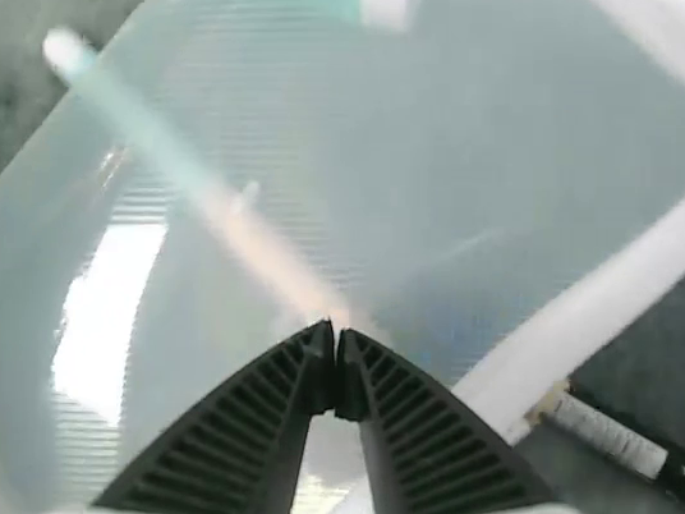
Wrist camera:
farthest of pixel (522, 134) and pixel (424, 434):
Pixel (522, 134).
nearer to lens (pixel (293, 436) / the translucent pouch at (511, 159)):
Pixel (293, 436).
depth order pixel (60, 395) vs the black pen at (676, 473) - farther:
Pixel (60, 395).
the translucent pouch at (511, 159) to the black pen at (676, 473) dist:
0.083 meters.
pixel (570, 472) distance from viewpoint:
0.134 meters.
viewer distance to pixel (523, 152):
0.141 meters.
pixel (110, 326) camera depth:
0.166 meters.
